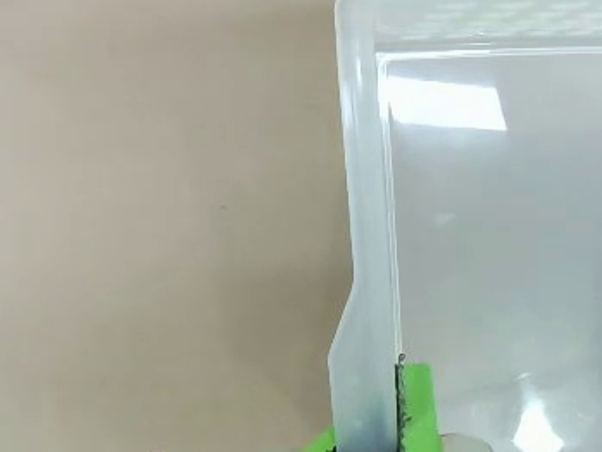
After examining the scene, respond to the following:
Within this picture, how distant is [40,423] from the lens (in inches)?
10.60

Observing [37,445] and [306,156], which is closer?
[306,156]

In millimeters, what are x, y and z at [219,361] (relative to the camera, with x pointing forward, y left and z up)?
(247, 33, -54)

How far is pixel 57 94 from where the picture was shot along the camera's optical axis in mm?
230

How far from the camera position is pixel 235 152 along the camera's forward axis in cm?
22.5

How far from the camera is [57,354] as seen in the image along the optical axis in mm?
258

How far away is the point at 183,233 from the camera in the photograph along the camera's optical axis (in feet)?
0.773

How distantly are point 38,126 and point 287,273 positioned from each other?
0.379 feet

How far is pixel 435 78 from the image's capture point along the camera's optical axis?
0.186 m

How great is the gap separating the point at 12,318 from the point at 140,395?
67mm

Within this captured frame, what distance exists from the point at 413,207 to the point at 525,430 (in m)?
0.087

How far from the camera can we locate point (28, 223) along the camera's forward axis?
0.806ft

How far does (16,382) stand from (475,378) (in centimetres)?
20.3

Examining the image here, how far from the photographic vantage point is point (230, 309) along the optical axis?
240mm

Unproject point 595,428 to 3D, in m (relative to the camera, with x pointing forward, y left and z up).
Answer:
(0.195, -0.102, -0.072)

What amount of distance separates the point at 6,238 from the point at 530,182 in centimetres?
21.0

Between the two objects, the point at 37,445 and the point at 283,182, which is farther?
the point at 37,445

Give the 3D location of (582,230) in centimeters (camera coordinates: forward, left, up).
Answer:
(19.0, -9.1, -0.2)

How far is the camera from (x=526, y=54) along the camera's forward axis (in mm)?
184

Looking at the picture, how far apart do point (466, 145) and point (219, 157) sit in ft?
0.293

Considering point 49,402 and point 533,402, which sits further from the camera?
point 49,402
